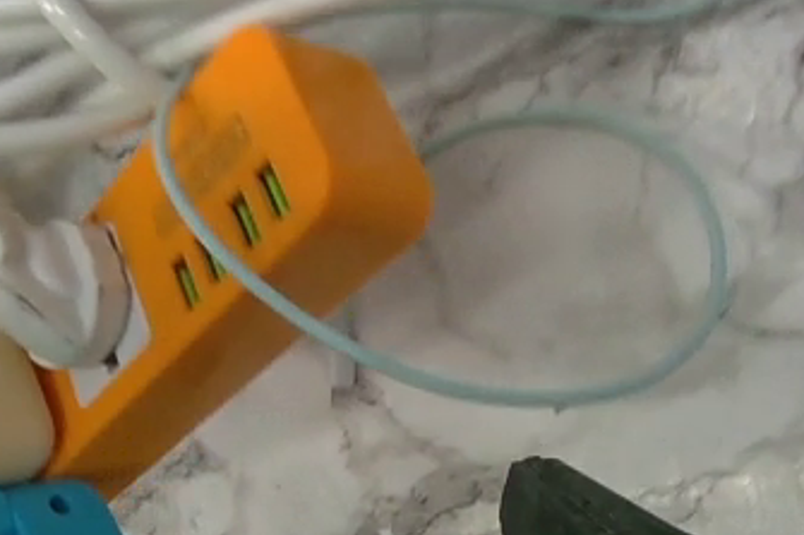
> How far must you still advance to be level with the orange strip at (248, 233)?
6.0 centimetres
